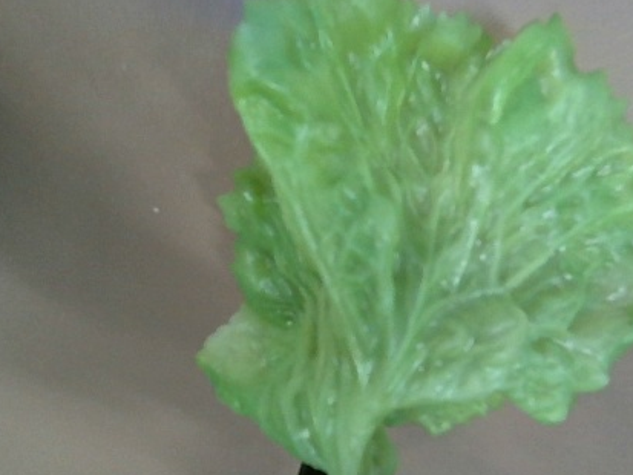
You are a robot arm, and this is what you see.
The spot at x=189, y=278 farther than the lettuce leaf @ x=428, y=265 by?
Answer:
approximately 37 mm
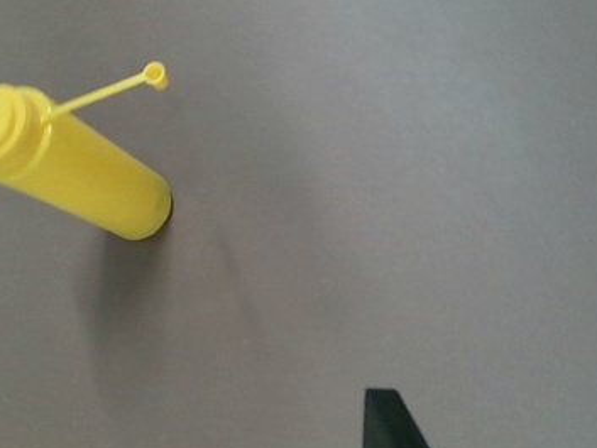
The spot at x=225, y=313 farther than the yellow squeeze bottle @ x=75, y=169 by?
Answer:
approximately 79 mm
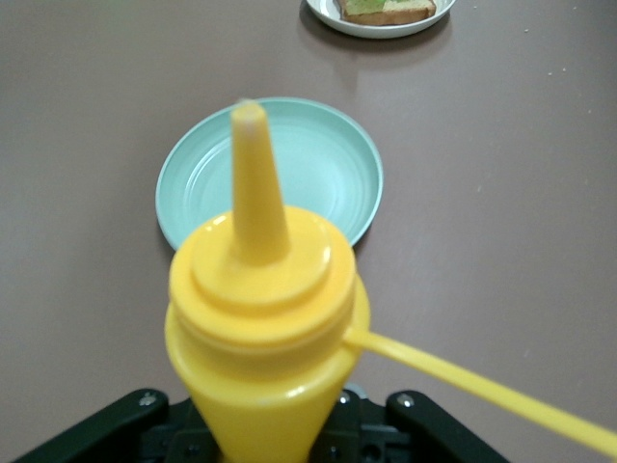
The mint plate @ x=317, y=183 farther than the bottle @ x=262, y=328 by?
Answer:
approximately 260 mm
